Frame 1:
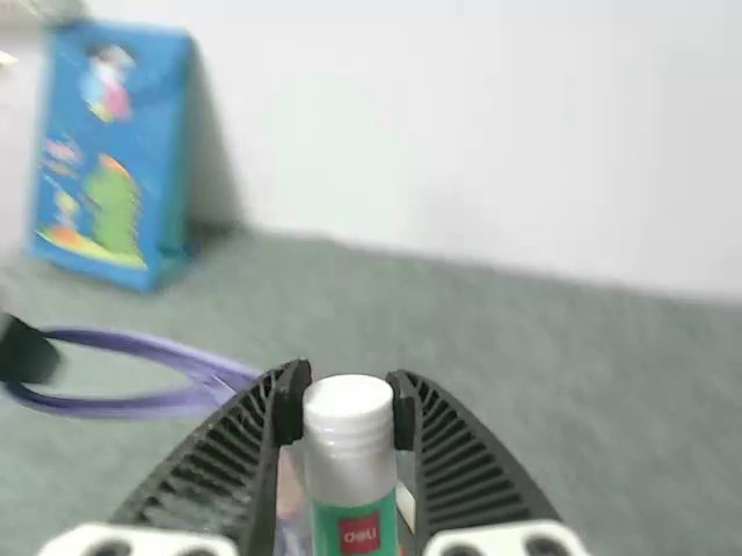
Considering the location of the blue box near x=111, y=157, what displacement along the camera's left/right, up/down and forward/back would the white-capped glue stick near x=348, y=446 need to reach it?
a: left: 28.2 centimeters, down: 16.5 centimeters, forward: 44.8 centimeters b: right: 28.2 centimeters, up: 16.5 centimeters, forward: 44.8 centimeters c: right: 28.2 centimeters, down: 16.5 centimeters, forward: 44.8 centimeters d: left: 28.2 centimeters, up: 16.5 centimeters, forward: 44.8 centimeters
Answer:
d
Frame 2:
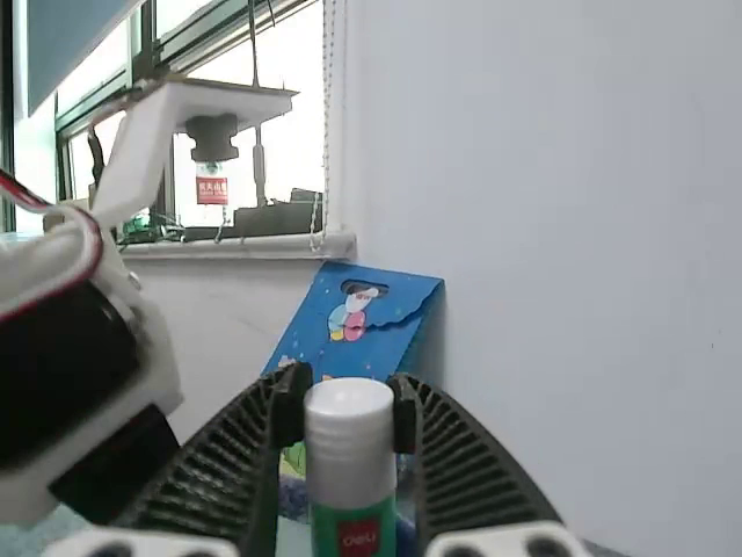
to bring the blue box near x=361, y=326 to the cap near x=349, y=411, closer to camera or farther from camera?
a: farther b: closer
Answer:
b
